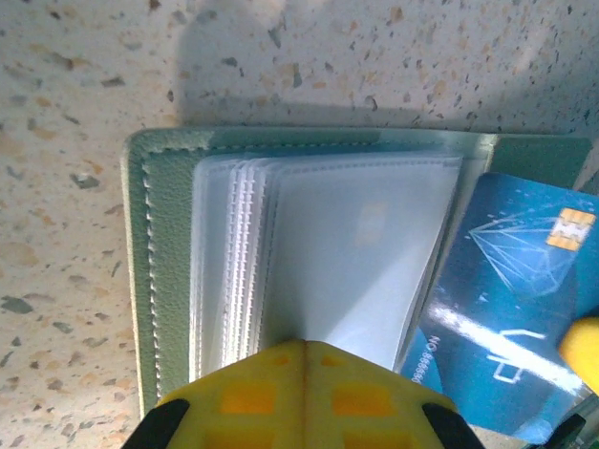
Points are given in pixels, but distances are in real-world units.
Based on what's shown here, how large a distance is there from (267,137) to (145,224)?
3.0 centimetres

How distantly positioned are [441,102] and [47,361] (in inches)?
4.41

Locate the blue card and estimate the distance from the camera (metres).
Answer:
(509, 292), 0.111 metres

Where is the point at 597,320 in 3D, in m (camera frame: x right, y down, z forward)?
(0.085, 0.027, 0.105)

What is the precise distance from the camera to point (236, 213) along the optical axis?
2.97 inches

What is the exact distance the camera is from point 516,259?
0.108m

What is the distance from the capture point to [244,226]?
0.077 m

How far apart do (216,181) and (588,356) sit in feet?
0.370

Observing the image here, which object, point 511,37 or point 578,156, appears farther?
point 578,156

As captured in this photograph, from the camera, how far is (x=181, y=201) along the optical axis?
0.071 metres

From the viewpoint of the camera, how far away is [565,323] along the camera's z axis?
10.9 centimetres

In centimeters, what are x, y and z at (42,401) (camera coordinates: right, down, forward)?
(-5.4, 3.7, 7.8)

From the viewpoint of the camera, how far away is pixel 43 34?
2.12 inches

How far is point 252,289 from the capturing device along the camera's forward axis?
83mm

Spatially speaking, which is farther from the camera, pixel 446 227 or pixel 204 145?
pixel 446 227

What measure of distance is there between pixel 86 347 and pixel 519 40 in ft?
0.451

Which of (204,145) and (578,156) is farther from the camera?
(578,156)

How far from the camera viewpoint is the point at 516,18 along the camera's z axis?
0.102 meters
